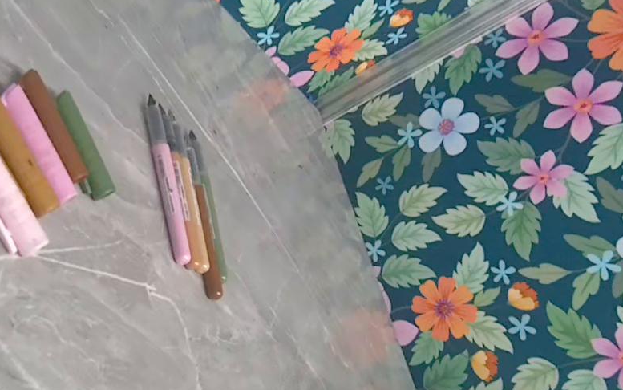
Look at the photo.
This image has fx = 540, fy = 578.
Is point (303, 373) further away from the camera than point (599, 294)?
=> no
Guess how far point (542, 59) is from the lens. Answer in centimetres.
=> around 90.1 cm
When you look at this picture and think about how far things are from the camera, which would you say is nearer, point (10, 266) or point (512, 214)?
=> point (10, 266)
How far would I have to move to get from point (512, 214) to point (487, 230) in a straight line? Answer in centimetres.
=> around 3.9 cm
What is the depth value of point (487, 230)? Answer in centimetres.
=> around 86.6 cm
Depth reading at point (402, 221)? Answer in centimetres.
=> around 91.5 cm
